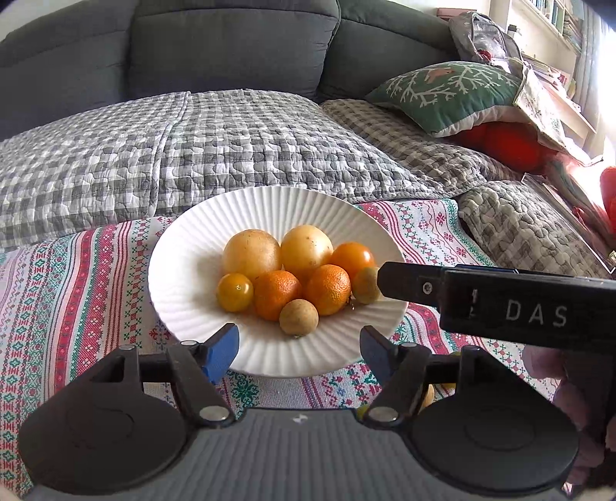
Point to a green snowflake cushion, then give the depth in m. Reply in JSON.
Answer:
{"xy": [447, 93], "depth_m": 0.420}

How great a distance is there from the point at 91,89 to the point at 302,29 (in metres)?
0.62

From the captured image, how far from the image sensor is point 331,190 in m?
0.35

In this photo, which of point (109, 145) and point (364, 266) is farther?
point (109, 145)

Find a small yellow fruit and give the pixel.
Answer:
(427, 397)

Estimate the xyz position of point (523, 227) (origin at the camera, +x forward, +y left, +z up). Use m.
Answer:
(0.301, -0.305, 0.049)

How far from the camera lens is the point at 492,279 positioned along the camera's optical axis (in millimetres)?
79

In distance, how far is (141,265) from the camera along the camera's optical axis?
0.25 m

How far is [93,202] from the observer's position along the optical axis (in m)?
0.26

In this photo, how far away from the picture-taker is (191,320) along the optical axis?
187 mm

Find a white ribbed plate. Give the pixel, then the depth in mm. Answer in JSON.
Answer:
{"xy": [185, 270], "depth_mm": 227}

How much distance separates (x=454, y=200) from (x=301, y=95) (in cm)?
56.5

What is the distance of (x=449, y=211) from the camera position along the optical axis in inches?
13.81

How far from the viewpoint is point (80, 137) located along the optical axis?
1.111 feet

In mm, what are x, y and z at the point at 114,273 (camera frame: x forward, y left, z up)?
(236, 179, -10)

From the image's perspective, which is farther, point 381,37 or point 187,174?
point 381,37

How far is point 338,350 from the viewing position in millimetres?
178

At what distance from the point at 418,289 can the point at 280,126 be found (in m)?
0.39

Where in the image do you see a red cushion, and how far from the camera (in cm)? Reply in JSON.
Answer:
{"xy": [504, 143], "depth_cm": 44.9}

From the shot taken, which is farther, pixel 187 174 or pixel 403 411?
pixel 187 174

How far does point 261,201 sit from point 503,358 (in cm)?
29.4
